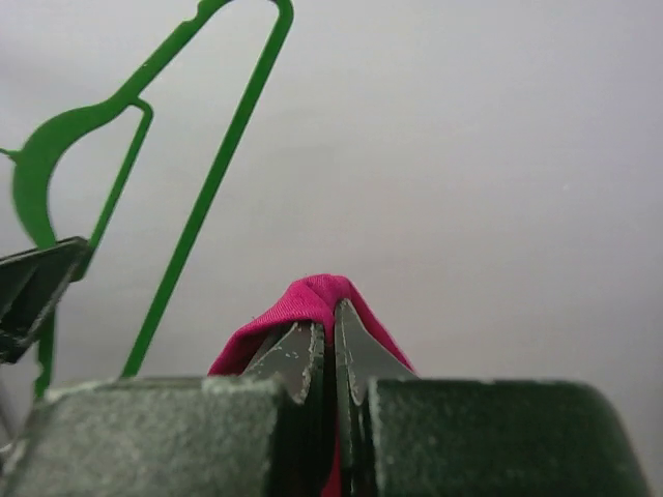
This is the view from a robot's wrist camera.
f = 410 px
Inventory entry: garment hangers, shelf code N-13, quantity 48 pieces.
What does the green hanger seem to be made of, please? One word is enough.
Plastic
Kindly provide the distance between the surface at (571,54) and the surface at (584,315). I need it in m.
approx. 0.377 m
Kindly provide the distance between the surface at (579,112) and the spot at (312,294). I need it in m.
approx. 0.573 m
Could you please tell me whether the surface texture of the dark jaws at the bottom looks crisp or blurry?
It looks rather soft and blurry.
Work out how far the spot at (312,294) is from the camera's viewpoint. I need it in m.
approx. 0.128 m
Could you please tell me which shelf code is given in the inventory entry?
The shelf code given is N-13.
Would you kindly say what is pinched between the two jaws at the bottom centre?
A pinkish-red cloth
